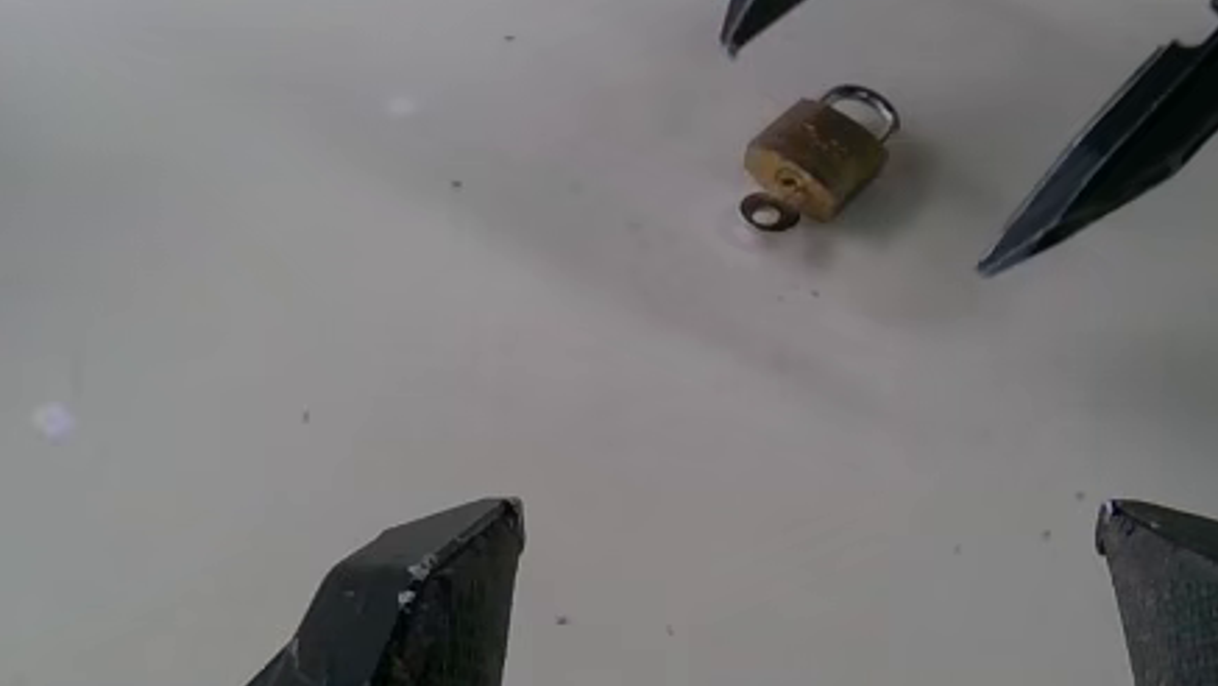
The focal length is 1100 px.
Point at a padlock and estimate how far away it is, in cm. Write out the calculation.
Position in the image: (823, 157)
Edge pixels: (776, 119), (854, 198)
Size in pixels = sqrt((854 - 776)**2 + (198 - 119)**2) = 111 px
True size ~ 2.4 cm
Distance = focal length * true size / size in pixels = 1100 * 2.4 / 111 = 23.8 cm
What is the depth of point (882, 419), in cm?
21.6
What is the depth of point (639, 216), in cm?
23.5
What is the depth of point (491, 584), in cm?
9.0
